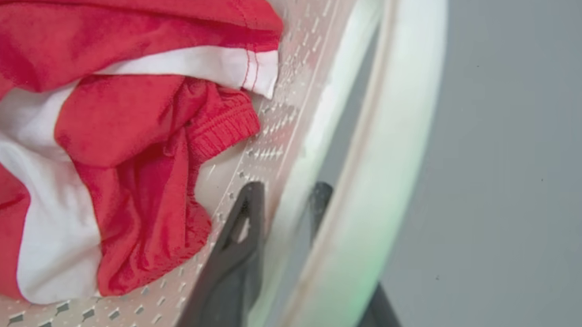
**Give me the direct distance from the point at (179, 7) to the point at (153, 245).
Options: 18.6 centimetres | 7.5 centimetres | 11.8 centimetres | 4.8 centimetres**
11.8 centimetres

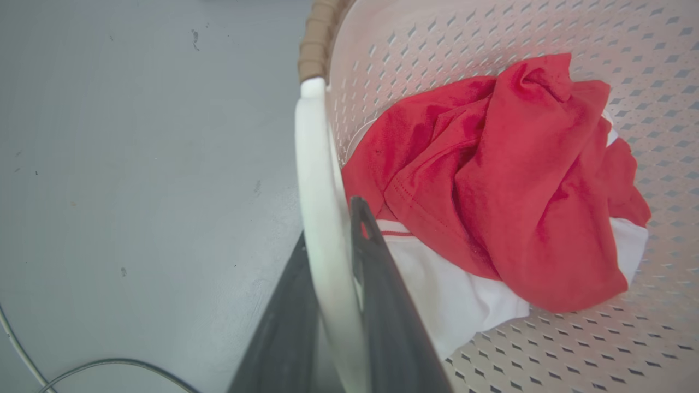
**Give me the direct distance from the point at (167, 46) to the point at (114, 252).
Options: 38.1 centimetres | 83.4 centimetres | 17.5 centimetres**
38.1 centimetres

